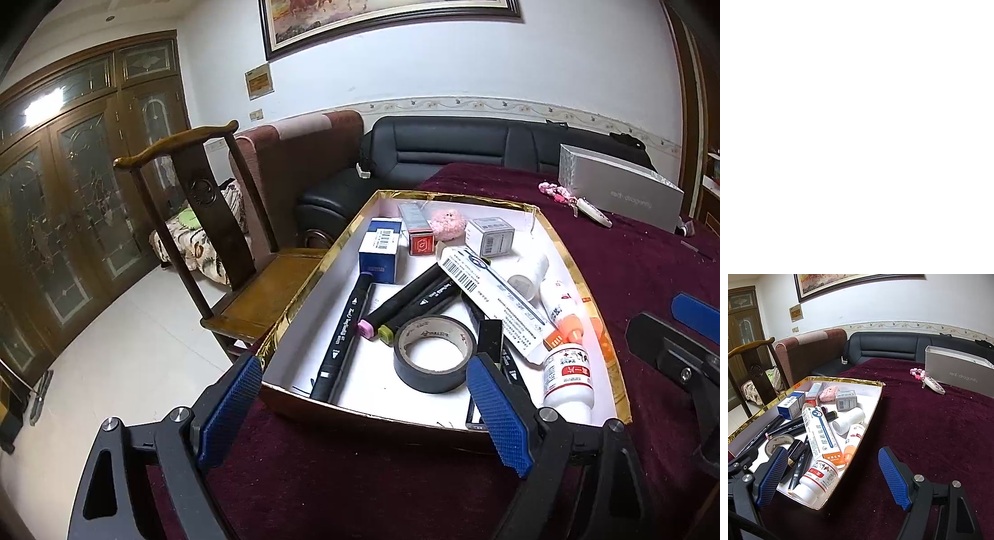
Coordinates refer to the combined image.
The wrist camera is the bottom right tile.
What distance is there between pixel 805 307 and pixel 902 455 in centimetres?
242.0

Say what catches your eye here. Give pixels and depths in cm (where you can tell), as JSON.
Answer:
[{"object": "shallow gold-rimmed box", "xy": [877, 398]}, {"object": "pink beaded keychain", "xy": [917, 373]}, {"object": "grey shoebox", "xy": [963, 375]}, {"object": "long white ointment carton", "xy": [820, 437], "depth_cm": 21.5}]

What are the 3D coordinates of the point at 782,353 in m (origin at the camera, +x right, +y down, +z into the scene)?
(-0.684, -0.488, 1.081)

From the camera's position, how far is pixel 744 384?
6.635ft

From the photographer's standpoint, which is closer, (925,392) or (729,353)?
(925,392)

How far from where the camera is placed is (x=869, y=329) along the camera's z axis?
63.85 inches

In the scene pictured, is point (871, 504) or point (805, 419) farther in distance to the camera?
point (805, 419)

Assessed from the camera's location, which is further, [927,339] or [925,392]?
[927,339]

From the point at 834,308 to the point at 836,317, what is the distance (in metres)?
0.14

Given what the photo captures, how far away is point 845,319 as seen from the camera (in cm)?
166.5

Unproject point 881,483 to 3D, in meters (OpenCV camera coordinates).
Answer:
(0.032, 0.101, 0.173)

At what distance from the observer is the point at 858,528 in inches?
4.69

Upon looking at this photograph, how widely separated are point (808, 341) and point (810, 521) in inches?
56.09

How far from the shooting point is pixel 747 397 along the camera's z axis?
76.27 inches

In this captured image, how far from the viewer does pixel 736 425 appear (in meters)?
1.52

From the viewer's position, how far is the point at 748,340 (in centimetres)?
204.8

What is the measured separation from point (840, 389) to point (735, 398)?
2936 mm

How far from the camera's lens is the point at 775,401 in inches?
11.56
